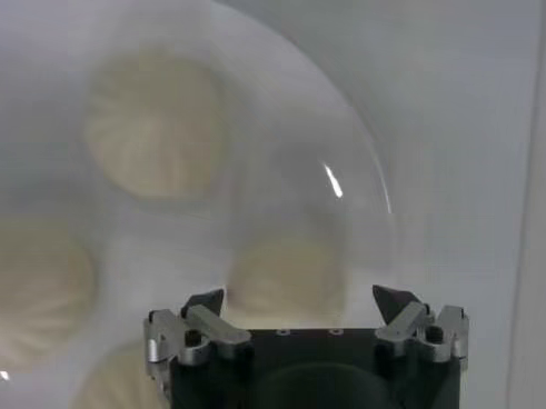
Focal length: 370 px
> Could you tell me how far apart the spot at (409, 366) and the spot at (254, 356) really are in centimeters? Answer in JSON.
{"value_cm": 6.0}
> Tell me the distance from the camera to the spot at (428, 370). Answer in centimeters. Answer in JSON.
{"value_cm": 13.6}
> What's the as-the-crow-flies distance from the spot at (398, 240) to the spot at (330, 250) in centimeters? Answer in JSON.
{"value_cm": 5.6}
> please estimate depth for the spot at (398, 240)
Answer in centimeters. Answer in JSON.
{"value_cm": 27.3}
